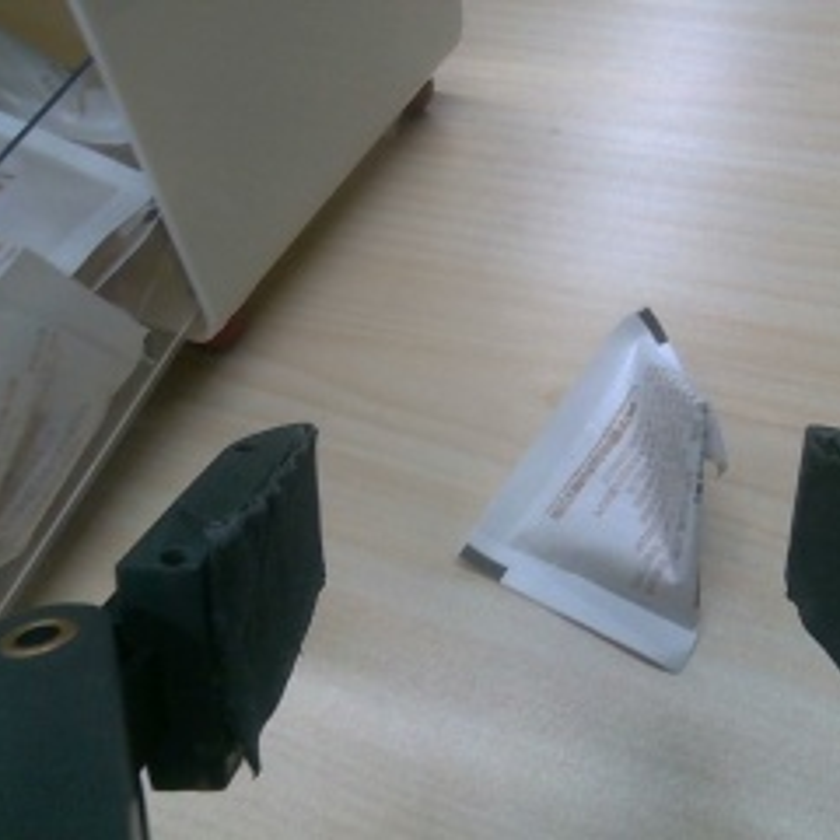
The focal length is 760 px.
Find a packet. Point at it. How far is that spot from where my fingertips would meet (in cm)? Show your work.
Where the fingertips would meet: pixel (545, 464), depth ≈ 11.2 cm
Packet: pixel (614, 498), depth ≈ 15.5 cm
Ahead = object depth - fingertip depth = 15.5 - 11.2 = 4.3 cm
Right of the fingertips ≈ 1.7 cm
Down from the fingertips ≈ 1.0 cm
Distance = √(ahead² + right² + down²) = √(4.3² + 1.7² + 1.0²) = 4.7 cm
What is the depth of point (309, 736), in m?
0.137
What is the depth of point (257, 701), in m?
0.076
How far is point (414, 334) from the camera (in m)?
0.199
